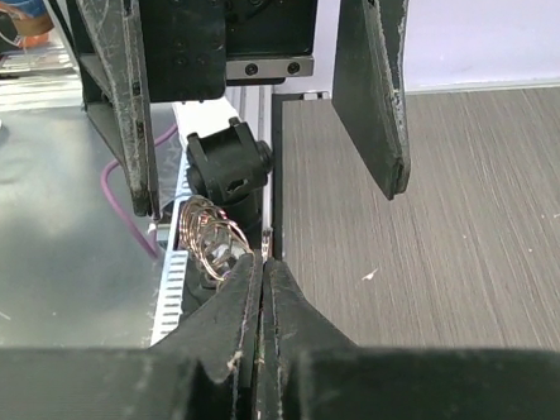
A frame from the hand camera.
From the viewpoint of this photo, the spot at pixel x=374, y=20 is 0.173 meters away.
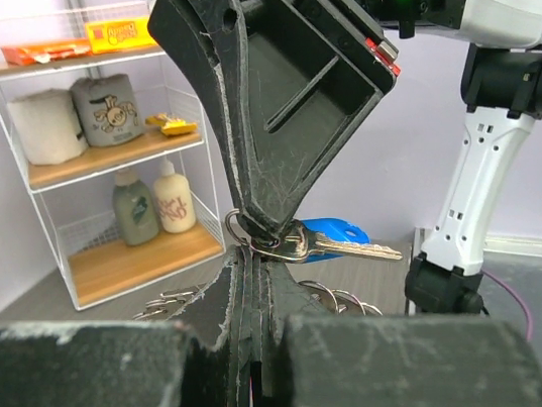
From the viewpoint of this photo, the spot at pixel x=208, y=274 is 0.764 meters away.
